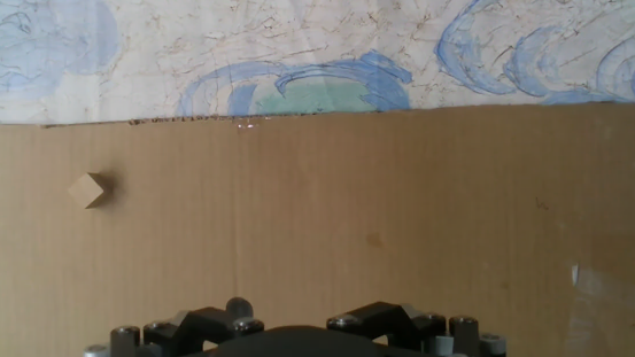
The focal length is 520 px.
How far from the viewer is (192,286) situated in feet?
1.37

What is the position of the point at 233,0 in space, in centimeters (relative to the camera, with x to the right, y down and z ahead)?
(-6.8, -14.5, 41.8)

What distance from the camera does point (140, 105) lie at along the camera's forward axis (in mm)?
417

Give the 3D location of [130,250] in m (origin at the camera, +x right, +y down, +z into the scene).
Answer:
(-0.150, 0.058, 0.414)

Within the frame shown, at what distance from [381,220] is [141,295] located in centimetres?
20.2

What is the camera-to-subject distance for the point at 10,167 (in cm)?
41.0

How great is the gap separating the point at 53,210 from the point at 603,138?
1.468 ft

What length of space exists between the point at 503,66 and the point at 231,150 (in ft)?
0.76

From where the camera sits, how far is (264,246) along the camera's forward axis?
418mm

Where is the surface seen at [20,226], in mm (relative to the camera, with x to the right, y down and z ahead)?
(-237, 38, 411)

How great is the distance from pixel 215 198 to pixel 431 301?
0.19m

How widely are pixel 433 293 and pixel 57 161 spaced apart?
0.32m

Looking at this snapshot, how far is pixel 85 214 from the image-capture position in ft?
1.35

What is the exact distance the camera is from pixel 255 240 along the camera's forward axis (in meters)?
0.42

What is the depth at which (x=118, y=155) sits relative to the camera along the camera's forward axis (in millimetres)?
414

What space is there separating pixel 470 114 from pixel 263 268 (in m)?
0.21

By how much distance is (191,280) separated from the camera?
1.367 feet

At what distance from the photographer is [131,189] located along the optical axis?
0.41 meters
